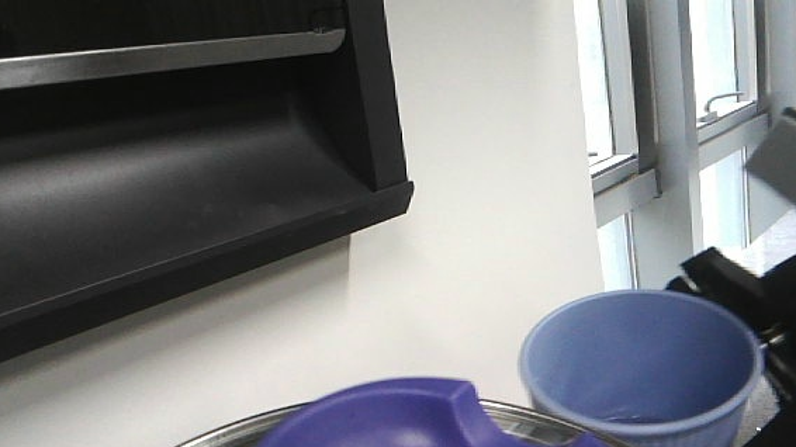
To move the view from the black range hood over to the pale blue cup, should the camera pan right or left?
right

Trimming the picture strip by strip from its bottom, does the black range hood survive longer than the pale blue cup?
yes

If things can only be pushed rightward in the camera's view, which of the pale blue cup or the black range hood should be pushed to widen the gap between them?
the pale blue cup

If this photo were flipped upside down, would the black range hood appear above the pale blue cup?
no

